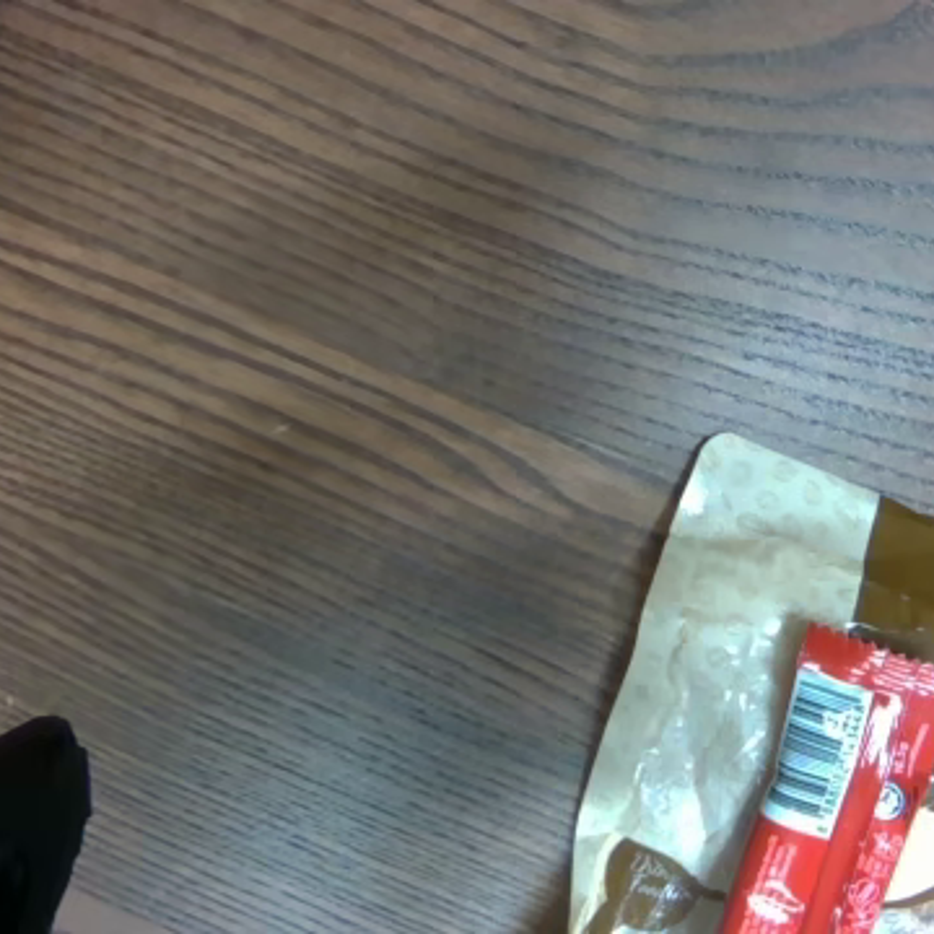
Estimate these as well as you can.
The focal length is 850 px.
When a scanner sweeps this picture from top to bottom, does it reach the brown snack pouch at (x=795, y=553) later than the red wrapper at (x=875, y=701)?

no

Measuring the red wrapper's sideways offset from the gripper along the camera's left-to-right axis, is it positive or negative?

positive

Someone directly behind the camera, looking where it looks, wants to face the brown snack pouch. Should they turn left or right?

right

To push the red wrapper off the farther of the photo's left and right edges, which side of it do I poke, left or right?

right

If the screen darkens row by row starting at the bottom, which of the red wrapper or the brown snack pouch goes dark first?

the red wrapper

